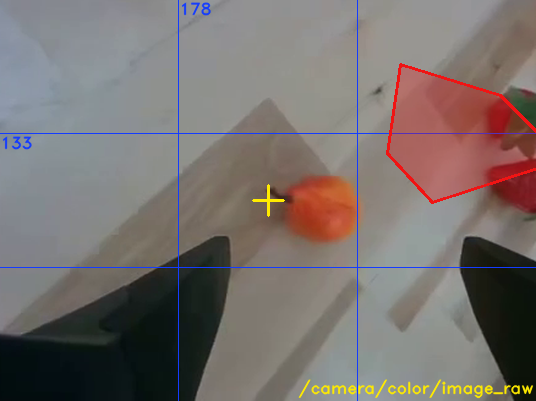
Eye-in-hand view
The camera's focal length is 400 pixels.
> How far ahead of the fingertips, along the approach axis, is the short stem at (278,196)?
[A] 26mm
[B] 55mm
[B] 55mm
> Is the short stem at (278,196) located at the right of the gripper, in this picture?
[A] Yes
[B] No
[B] No
